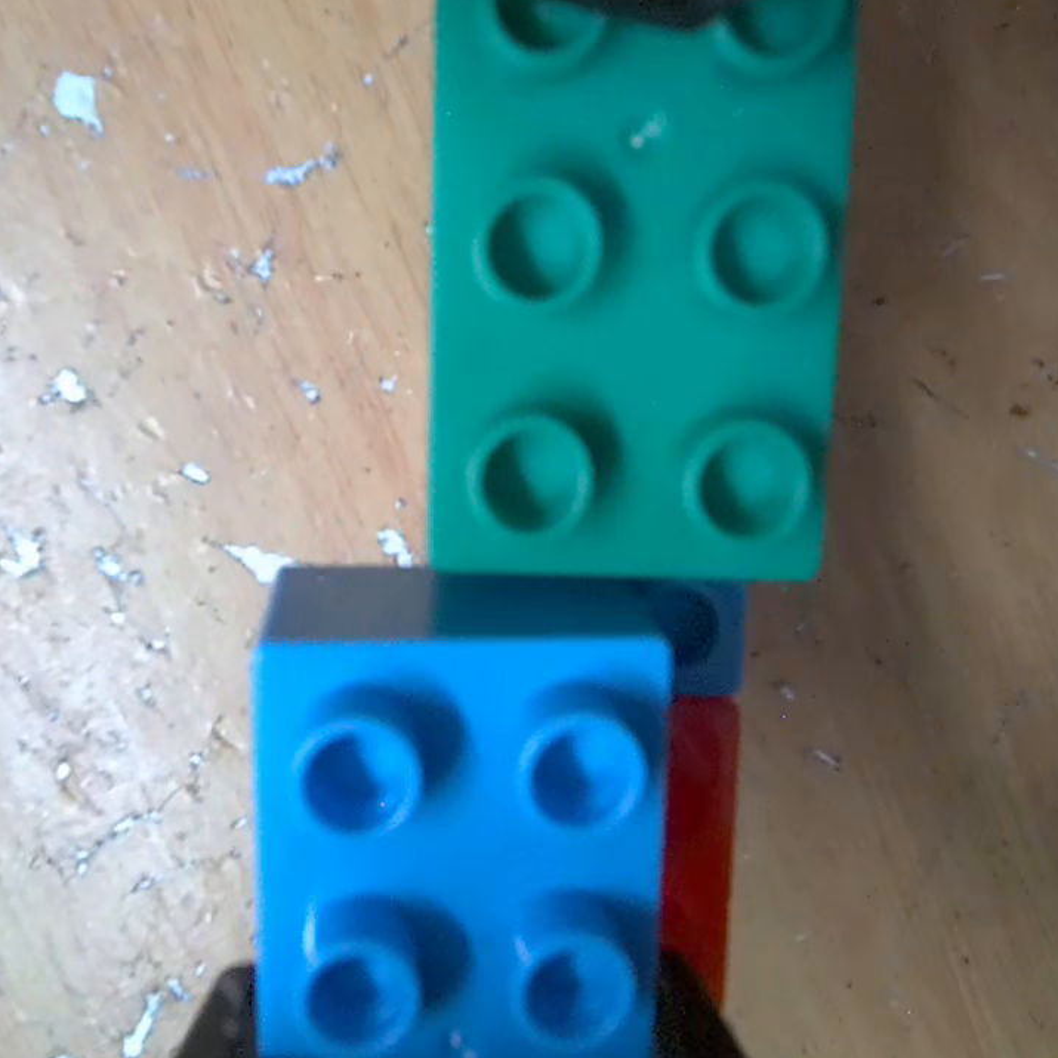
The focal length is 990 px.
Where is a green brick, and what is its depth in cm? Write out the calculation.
Pixel: (642, 170)
Opposite edges: (434, 254), (841, 259)
Span in pixels = sqrt((841 - 434)^2 + (259 - 254)^2) = 407 px
True span ≈ 2.9 cm
Distance from the camera = focal length * true span / span in pixels = 990 * 2.9 / 407 = 7.1 cm
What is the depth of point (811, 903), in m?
0.158
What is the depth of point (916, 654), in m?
0.154
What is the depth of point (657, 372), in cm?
7.3
